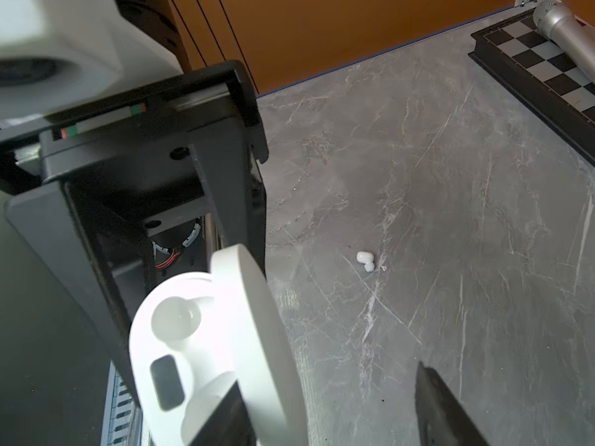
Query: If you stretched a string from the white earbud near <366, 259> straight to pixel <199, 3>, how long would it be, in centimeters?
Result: Estimated: 49.7 centimeters.
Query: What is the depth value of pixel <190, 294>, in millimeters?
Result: It's about 118 millimeters away.
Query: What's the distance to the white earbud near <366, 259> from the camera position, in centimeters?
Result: 40.9 centimeters or so.
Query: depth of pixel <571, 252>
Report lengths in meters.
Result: 0.352 meters.
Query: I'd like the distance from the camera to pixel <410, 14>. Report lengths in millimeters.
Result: It's about 632 millimeters away.
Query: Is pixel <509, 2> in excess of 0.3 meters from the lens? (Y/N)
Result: Y
